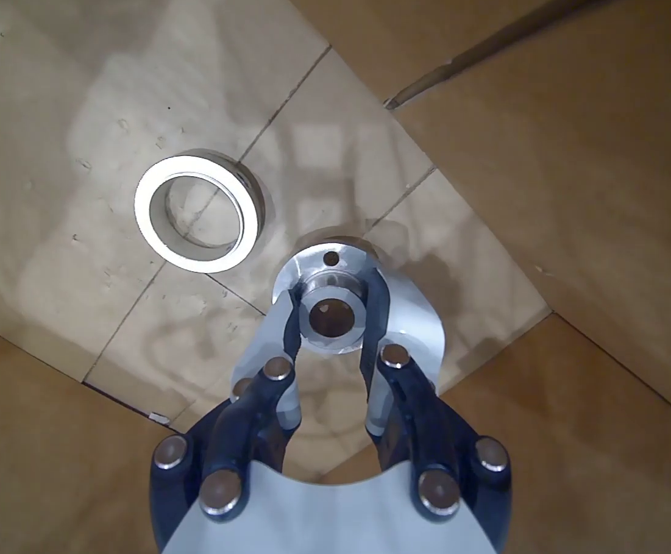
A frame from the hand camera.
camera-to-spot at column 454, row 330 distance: 17.3 centimetres.
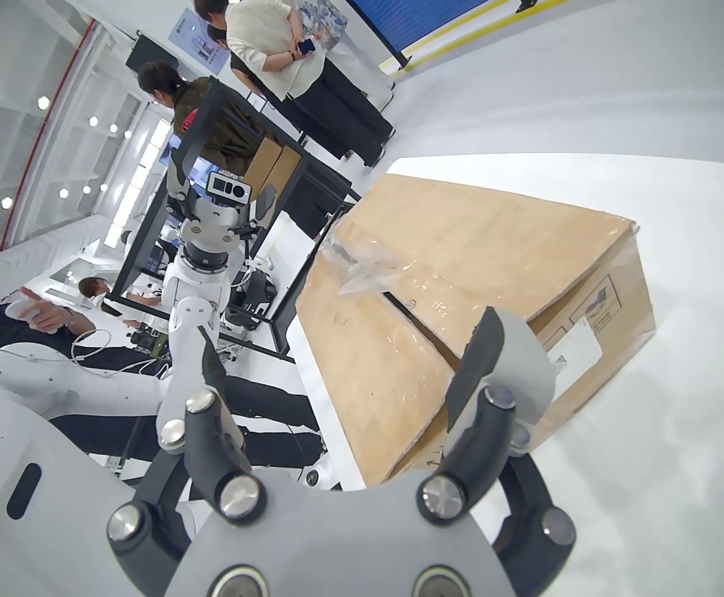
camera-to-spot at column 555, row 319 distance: 15.9 centimetres.
